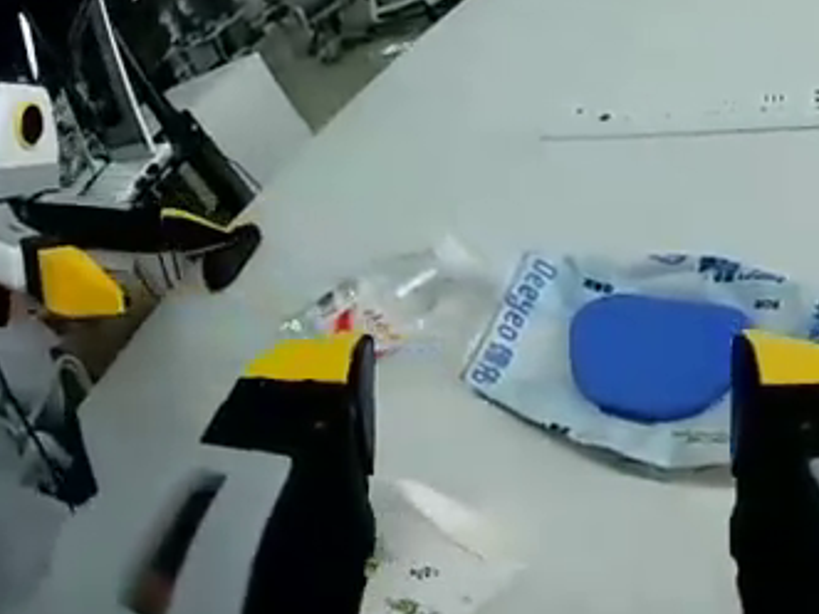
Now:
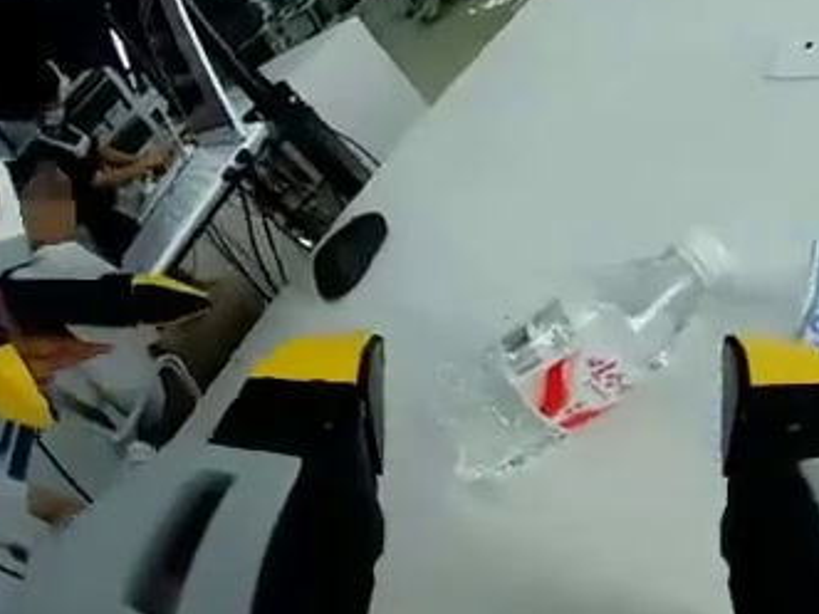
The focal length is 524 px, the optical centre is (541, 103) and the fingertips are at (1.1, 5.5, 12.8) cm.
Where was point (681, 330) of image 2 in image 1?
[434, 306]
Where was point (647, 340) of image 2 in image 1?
[408, 306]
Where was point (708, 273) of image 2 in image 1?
[452, 267]
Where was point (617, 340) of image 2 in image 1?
[386, 302]
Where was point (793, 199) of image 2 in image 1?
[530, 223]
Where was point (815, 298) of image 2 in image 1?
[511, 283]
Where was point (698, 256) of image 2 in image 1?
[446, 255]
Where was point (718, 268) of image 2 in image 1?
[459, 264]
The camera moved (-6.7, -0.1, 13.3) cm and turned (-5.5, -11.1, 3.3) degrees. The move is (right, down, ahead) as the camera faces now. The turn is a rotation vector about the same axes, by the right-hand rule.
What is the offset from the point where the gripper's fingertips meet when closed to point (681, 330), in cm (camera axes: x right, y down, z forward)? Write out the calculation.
In image 1: (434, 306)
Lens distortion: too large to triangulate
Depth by eye ≈ 23.0 cm
Right of the camera ≈ 6.8 cm
Down from the camera ≈ 11.0 cm
Offset = (right, down, depth) - fingertips = (6.8, 11.0, 23.0) - (1.1, 5.5, 12.8) = (5.7, 5.5, 10.2) cm
Between the fingers? no
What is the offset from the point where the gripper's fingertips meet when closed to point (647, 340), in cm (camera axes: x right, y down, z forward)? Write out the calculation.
In image 1: (408, 306)
Lens distortion: too large to triangulate
Depth by eye ≈ 21.5 cm
Right of the camera ≈ 4.7 cm
Down from the camera ≈ 10.7 cm
Offset = (right, down, depth) - fingertips = (4.7, 10.7, 21.5) - (1.1, 5.5, 12.8) = (3.6, 5.2, 8.7) cm
Between the fingers? no
